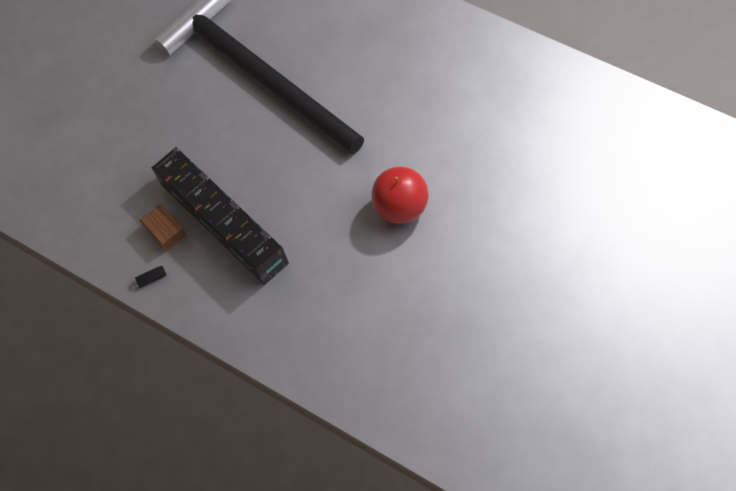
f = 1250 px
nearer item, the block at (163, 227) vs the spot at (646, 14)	block at (163, 227)
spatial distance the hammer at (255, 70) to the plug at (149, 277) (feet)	1
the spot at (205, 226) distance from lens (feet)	5
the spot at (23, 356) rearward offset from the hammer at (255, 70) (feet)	2
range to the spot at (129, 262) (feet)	5
